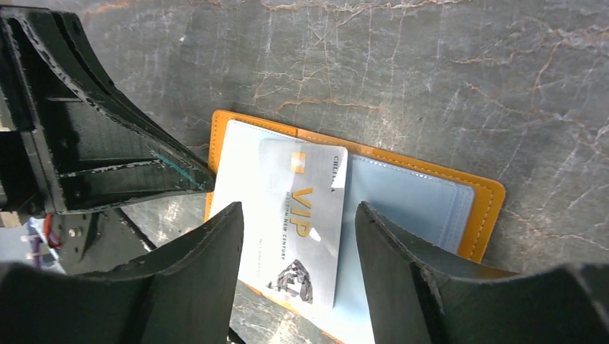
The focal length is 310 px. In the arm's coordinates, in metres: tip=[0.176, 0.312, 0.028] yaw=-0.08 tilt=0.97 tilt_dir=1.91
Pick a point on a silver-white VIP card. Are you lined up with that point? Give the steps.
Silver-white VIP card: at (303, 168)
Where the gripper would land if lowered straight down: (315, 204)
Gap right in the picture ≈ -0.007 m
Gap up in the picture ≈ 0.019 m
Picture right, in the arm's axes = (cos(yaw), sin(yaw)) = (cos(-0.08), sin(-0.08)) = (0.997, -0.080)
Picture up, in the arm's axes = (-sin(yaw), cos(yaw)) = (0.080, 0.997)
Move = gap right × picture right + gap up × picture up = -0.007 × (0.997, -0.080) + 0.019 × (0.080, 0.997) = (-0.005, 0.020) m
Goal = tip + move = (0.176, 0.312) + (-0.005, 0.020) = (0.171, 0.332) m
Length of the move = √((-0.005)² + 0.020²) = 0.021 m
Lined up (within 0.02 m)? 0.021 ≥ 0.02, so no
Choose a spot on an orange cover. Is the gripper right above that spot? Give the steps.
Orange cover: at (489, 189)
Where the gripper would land if lowered straight down: (315, 204)
Gap right in the picture ≈ 0.078 m
Gap up in the picture ≈ 0.010 m
Picture right, in the arm's axes = (cos(yaw), sin(yaw)) = (cos(-0.08), sin(-0.08)) = (0.997, -0.080)
Picture up, in the arm's axes = (-sin(yaw), cos(yaw)) = (0.080, 0.997)
Move = gap right × picture right + gap up × picture up = 0.078 × (0.997, -0.080) + 0.010 × (0.080, 0.997) = (0.079, 0.004) m
Goal = tip + move = (0.176, 0.312) + (0.079, 0.004) = (0.255, 0.316) m
Length of the move = √(0.079² + 0.004²) = 0.079 m
Lined up (within 0.02 m)? 0.079 ≥ 0.02, so no
